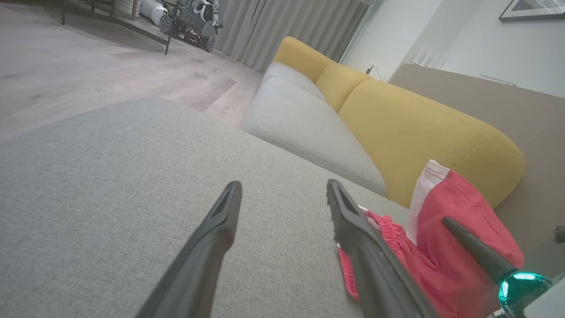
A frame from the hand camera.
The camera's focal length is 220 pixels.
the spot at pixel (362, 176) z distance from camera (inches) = 29
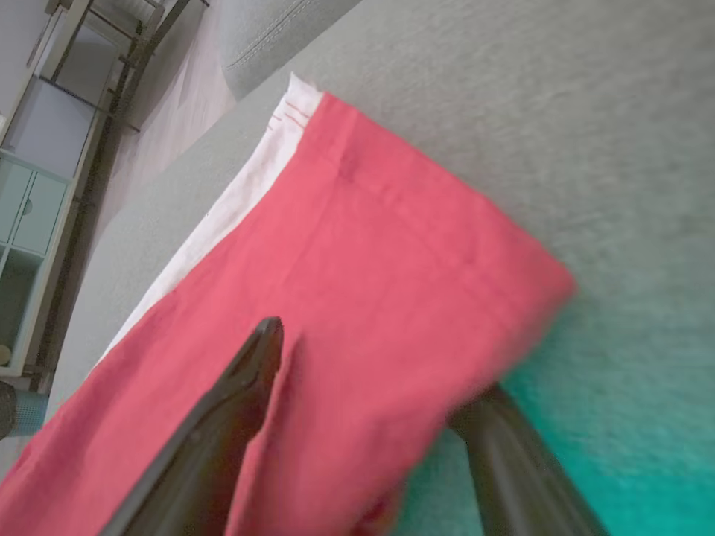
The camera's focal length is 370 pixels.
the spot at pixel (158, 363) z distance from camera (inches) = 6
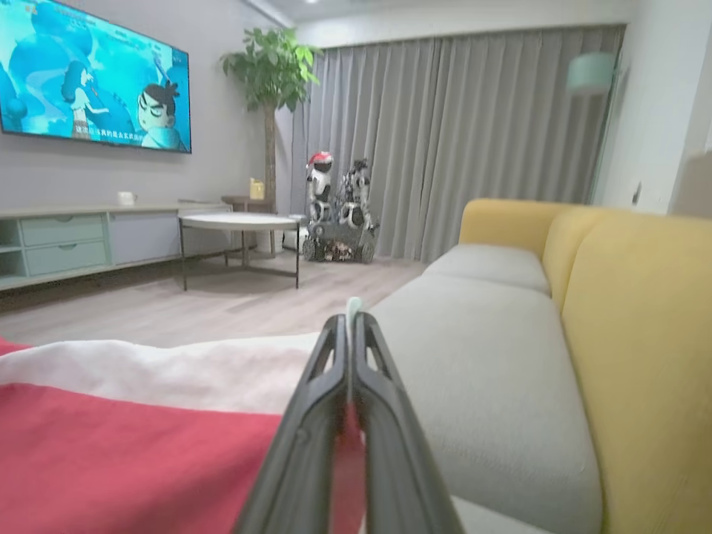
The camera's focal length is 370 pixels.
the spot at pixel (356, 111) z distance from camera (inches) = 154
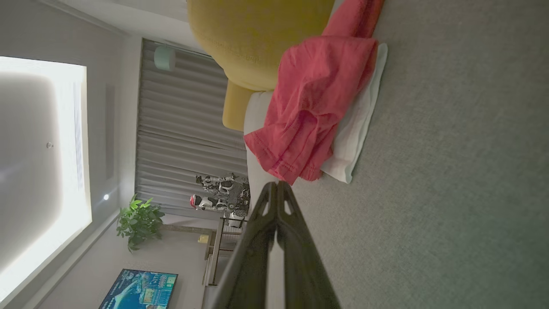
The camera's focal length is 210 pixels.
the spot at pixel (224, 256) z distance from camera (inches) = 120
